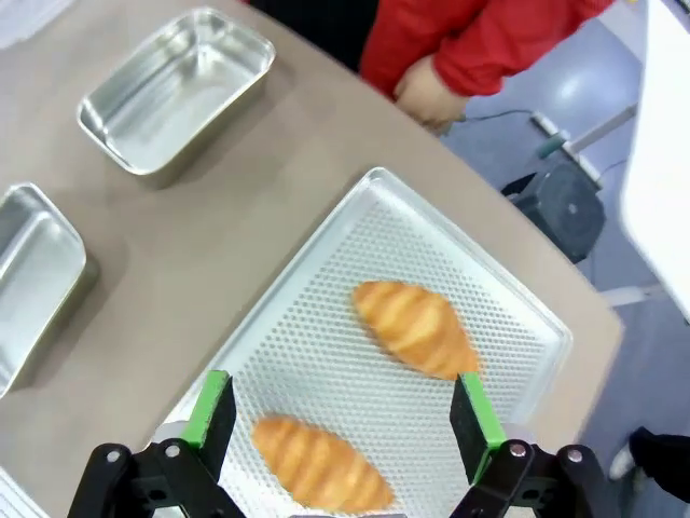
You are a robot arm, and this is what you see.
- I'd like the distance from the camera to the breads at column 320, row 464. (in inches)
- ~11.5 inches
